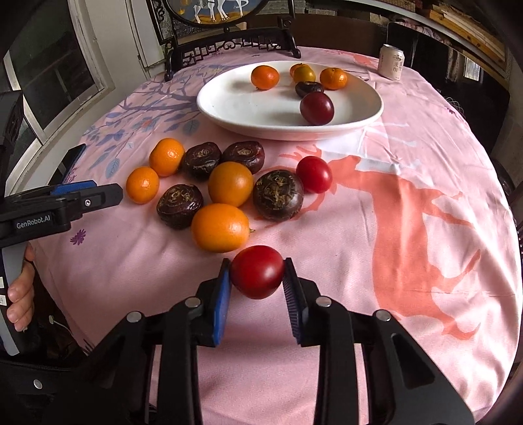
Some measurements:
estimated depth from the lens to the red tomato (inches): 4.0
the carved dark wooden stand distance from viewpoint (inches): 16.9
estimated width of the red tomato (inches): 1.2
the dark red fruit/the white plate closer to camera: dark red fruit
